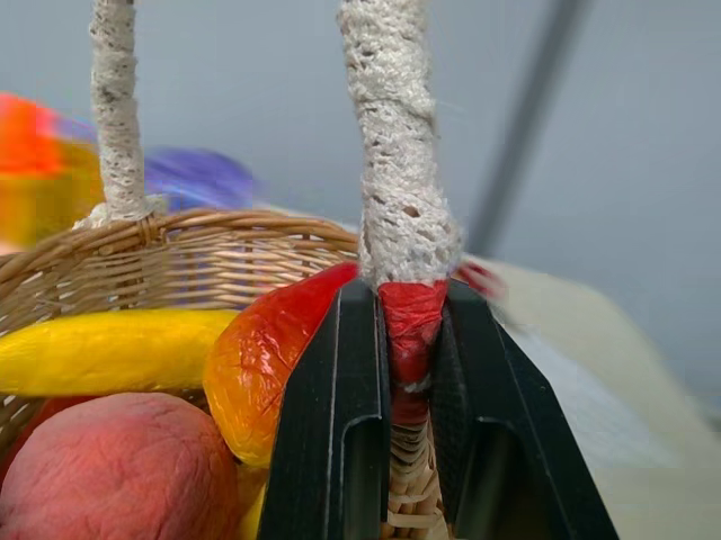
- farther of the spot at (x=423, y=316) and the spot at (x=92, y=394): spot at (x=92, y=394)
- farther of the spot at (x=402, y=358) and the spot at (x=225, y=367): spot at (x=225, y=367)
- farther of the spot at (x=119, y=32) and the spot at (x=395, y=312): spot at (x=119, y=32)
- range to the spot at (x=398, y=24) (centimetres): 7.8
